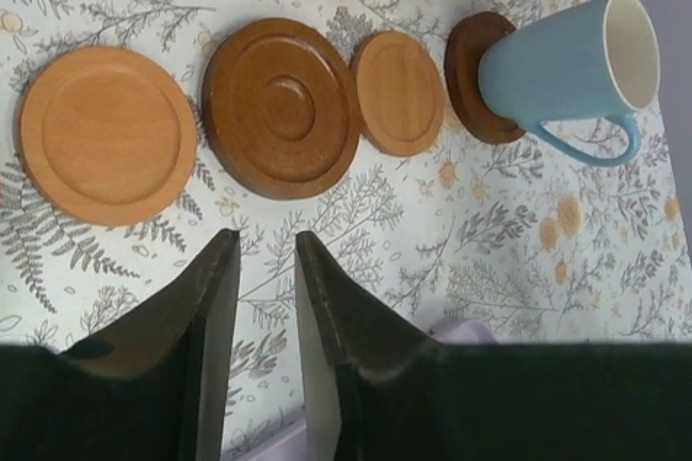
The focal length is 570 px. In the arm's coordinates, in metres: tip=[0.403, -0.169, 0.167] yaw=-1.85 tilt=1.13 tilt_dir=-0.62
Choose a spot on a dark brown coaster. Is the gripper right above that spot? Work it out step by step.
Dark brown coaster: at (476, 34)
Going straight down, the gripper lands at: (85, 245)
Offset right in the image ≈ 0.293 m
Offset up in the image ≈ 0.168 m
Image right, in the arm's axes = (cos(yaw), sin(yaw)) = (cos(-1.85), sin(-1.85)) = (-0.276, -0.961)
Image up, in the arm's axes = (-sin(yaw), cos(yaw)) = (0.961, -0.276)
Move = offset right × image right + offset up × image up = 0.293 × (-0.276, -0.961) + 0.168 × (0.961, -0.276) = (0.081, -0.328) m
New position = tip + move = (0.403, -0.169) + (0.081, -0.328) = (0.484, -0.497) m
Length of the move = √(0.081² + (-0.328)²) = 0.338 m
Lined up (within 0.02 m)? 0.338 ≥ 0.02, so no
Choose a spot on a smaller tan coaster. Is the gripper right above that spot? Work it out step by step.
Smaller tan coaster: at (401, 99)
Going straight down, the gripper lands at: (85, 245)
Offset right in the image ≈ 0.213 m
Offset up in the image ≈ 0.104 m
Image right, in the arm's axes = (cos(yaw), sin(yaw)) = (cos(-1.85), sin(-1.85)) = (-0.276, -0.961)
Image up, in the arm's axes = (-sin(yaw), cos(yaw)) = (0.961, -0.276)
Move = offset right × image right + offset up × image up = 0.213 × (-0.276, -0.961) + 0.104 × (0.961, -0.276) = (0.041, -0.233) m
New position = tip + move = (0.403, -0.169) + (0.041, -0.233) = (0.444, -0.402) m
Length of the move = √(0.041² + (-0.233)²) = 0.237 m
Lined up (within 0.02 m)? 0.237 ≥ 0.02, so no
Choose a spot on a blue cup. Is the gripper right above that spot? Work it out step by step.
Blue cup: at (583, 63)
Going straight down, the gripper lands at: (85, 245)
Offset right in the image ≈ 0.284 m
Offset up in the image ≈ 0.119 m
Image right, in the arm's axes = (cos(yaw), sin(yaw)) = (cos(-1.85), sin(-1.85)) = (-0.276, -0.961)
Image up, in the arm's axes = (-sin(yaw), cos(yaw)) = (0.961, -0.276)
Move = offset right × image right + offset up × image up = 0.284 × (-0.276, -0.961) + 0.119 × (0.961, -0.276) = (0.036, -0.306) m
New position = tip + move = (0.403, -0.169) + (0.036, -0.306) = (0.439, -0.475) m
Length of the move = √(0.036² + (-0.306)²) = 0.308 m
Lined up (within 0.02 m)? 0.308 ≥ 0.02, so no
